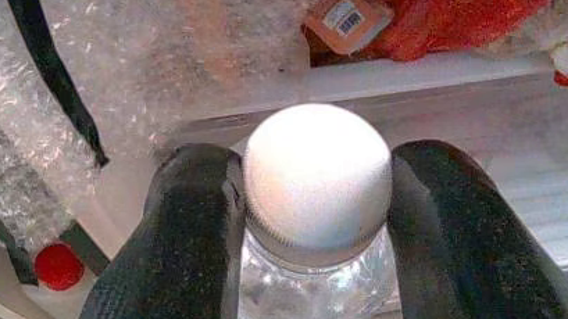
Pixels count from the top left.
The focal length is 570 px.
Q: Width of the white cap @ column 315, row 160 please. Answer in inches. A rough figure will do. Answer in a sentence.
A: In reality, the white cap @ column 315, row 160 is 1 in wide.
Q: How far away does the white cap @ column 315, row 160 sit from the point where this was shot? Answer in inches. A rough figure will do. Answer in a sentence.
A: The camera sees the white cap @ column 315, row 160 at a depth of 4 in.
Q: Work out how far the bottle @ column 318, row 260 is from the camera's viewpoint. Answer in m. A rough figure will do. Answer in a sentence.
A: Seen from the camera, the bottle @ column 318, row 260 lies at a depth of 0.09 m.
